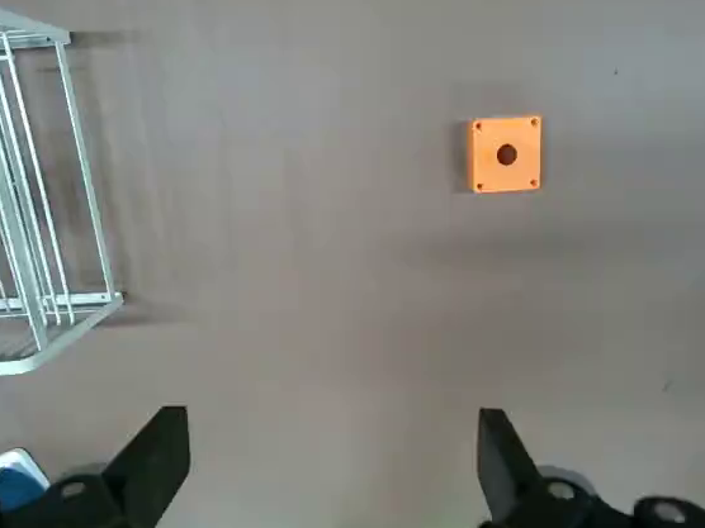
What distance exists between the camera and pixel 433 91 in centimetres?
53.1

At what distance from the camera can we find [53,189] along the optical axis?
0.576 m

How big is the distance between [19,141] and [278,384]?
41.5 centimetres

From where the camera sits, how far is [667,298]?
1.917ft

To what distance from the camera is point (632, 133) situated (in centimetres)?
53.4

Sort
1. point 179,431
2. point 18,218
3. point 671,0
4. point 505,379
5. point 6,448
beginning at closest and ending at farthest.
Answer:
1. point 179,431
2. point 18,218
3. point 671,0
4. point 505,379
5. point 6,448

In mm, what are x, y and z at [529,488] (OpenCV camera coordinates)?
(36, 46, 100)

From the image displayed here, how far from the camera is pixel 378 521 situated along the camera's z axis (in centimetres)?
68.9

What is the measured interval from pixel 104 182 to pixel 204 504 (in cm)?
45.5

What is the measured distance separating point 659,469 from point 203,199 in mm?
687

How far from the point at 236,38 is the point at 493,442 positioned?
520 mm

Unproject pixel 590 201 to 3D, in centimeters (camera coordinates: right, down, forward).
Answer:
(27.4, -7.2, 55.7)

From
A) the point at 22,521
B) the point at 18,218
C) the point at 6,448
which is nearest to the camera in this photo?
the point at 22,521

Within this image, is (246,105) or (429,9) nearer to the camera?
(429,9)

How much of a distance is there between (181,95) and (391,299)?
13.13 inches

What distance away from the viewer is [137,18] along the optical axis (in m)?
0.522

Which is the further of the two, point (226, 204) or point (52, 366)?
point (52, 366)

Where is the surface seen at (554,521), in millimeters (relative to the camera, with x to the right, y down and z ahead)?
(36, 46, 86)

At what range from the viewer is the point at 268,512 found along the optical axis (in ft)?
2.270

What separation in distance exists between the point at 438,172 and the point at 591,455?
43.1 cm

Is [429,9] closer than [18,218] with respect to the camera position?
No

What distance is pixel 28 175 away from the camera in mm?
571

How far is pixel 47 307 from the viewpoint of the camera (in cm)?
59.6
